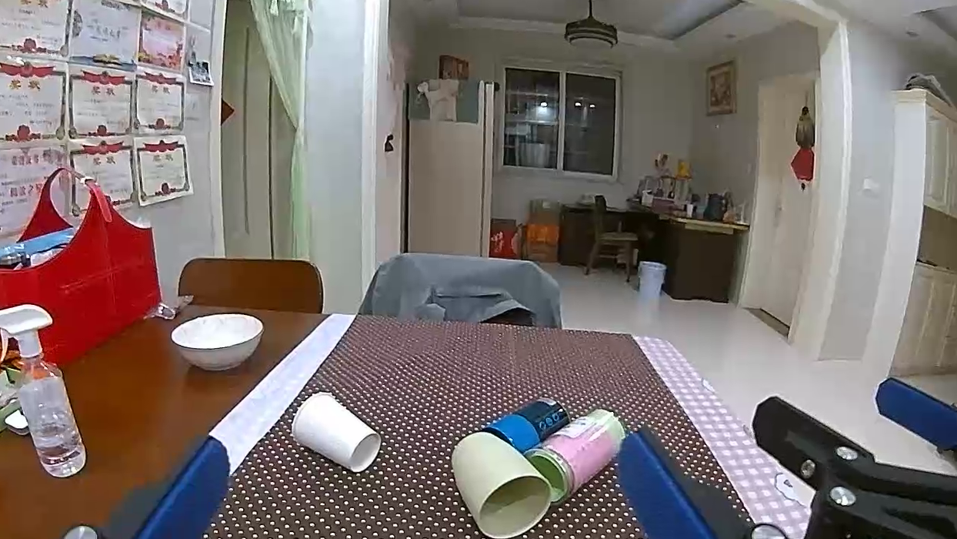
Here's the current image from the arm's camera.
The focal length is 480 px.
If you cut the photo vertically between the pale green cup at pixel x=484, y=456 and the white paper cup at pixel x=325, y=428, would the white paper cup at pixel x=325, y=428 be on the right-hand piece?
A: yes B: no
B
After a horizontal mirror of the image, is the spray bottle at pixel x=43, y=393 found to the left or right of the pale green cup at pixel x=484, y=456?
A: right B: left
A
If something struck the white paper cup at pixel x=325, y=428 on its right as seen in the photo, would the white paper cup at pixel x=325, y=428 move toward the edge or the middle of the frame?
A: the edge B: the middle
A
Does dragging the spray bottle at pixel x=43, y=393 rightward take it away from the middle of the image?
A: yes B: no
B
